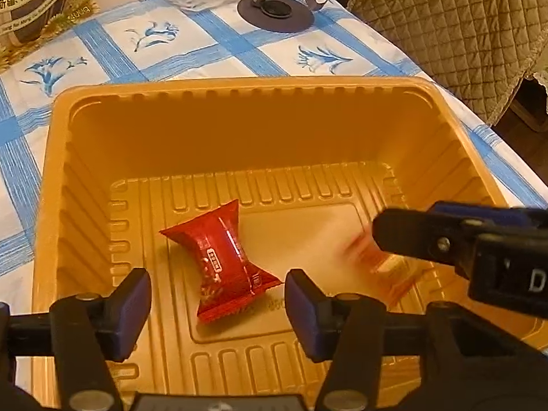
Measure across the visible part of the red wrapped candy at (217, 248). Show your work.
True size ≈ 6.0 cm
Edge pixels: (202, 214), (243, 309)
Size in pixels = √((243 − 202)² + (309 − 214)²) = 103 px
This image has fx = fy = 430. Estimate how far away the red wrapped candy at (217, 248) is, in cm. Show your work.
Distance = focal length × true size / size in pixels = 430 × 6.0 / 103 = 25.0 cm
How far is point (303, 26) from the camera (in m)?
0.450
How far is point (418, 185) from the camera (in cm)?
29.7
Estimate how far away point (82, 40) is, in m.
0.407
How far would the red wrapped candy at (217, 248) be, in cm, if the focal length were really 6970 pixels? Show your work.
Distance = focal length × true size / size in pixels = 6970 × 6.0 / 103 = 406.0 cm
